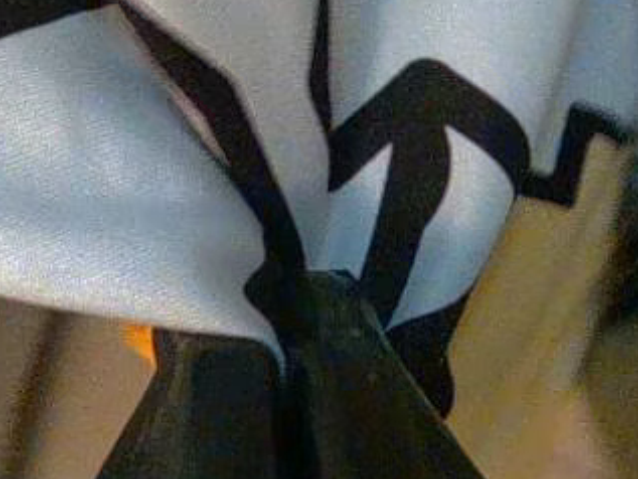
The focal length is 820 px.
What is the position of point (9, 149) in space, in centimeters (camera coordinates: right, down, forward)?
(-2.8, -0.8, 7.2)

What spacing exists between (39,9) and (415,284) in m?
0.054

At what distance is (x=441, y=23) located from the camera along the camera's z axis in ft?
0.343

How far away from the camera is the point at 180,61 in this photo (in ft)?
0.266

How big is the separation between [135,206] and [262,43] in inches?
0.88

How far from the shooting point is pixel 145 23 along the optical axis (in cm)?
7.9

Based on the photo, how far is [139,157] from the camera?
78 millimetres

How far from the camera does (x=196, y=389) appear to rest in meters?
0.070

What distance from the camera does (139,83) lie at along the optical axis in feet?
0.263

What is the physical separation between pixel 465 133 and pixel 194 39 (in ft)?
0.130

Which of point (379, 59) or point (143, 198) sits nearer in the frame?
point (143, 198)

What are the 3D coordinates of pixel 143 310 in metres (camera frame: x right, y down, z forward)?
(-0.016, 0.007, 0.076)

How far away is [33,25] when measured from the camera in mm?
74

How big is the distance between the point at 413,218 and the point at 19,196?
0.049 meters

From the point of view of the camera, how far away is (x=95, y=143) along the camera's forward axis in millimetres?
76

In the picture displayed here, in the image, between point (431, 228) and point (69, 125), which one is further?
point (431, 228)

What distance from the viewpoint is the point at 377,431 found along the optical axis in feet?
0.226

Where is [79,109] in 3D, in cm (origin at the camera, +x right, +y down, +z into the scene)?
(-2.3, -1.2, 7.5)

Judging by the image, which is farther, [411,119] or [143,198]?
[411,119]

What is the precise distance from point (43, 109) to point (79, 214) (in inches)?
0.40
